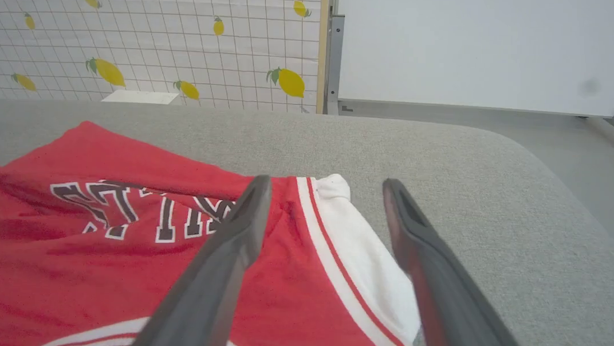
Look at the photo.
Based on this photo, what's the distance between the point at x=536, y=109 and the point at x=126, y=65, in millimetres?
~1451 mm

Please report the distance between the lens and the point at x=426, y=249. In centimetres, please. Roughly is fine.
~8 cm

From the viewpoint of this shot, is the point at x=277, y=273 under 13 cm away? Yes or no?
No

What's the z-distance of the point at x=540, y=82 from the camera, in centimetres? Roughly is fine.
~96 cm

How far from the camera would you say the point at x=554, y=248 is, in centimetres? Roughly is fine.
~24 cm

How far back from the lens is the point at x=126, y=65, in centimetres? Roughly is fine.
~87 cm

